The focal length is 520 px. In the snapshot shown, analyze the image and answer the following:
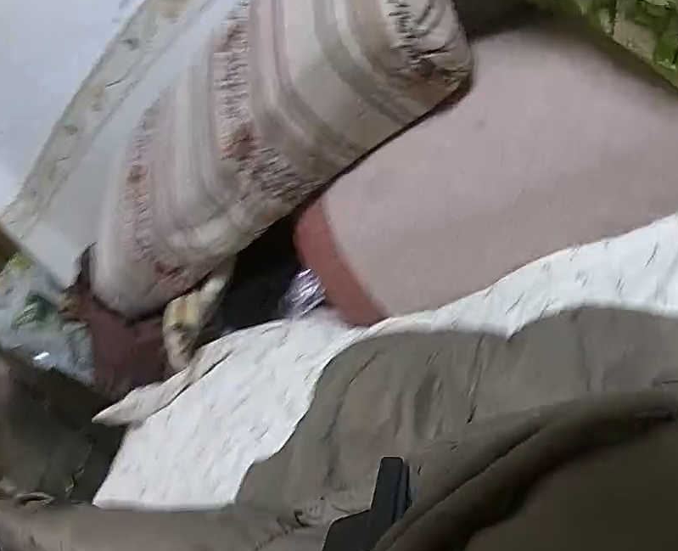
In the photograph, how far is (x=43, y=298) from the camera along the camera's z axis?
1.15 meters

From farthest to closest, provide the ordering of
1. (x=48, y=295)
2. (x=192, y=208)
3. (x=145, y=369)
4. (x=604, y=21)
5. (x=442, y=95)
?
(x=48, y=295)
(x=145, y=369)
(x=192, y=208)
(x=442, y=95)
(x=604, y=21)

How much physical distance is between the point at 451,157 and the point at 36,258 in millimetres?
1122

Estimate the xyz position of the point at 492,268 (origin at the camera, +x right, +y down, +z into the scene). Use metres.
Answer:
(0.175, -0.009, 0.578)

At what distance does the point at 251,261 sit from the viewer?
843 mm

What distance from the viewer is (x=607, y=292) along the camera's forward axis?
0.43 meters

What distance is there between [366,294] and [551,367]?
15.00 inches

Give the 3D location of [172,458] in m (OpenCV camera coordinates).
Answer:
(-0.278, 0.283, 0.774)

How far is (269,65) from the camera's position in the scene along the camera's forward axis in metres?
0.59

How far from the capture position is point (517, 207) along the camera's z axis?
0.53 metres

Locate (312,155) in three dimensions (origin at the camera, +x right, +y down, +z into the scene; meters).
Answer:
(-0.034, -0.143, 0.615)

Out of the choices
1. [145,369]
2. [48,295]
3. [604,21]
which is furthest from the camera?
[48,295]

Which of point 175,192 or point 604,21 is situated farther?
point 175,192

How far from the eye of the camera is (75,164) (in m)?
1.08

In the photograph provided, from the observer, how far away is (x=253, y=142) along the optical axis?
0.62 metres

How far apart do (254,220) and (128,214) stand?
253 mm

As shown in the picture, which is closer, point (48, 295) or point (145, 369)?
point (145, 369)

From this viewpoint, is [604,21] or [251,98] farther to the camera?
[251,98]

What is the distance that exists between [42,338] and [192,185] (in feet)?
2.33

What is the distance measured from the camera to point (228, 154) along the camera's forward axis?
64.8 centimetres

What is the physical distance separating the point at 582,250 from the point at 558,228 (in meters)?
0.04

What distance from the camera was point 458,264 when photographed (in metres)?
0.59

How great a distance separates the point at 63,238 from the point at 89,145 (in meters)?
0.34
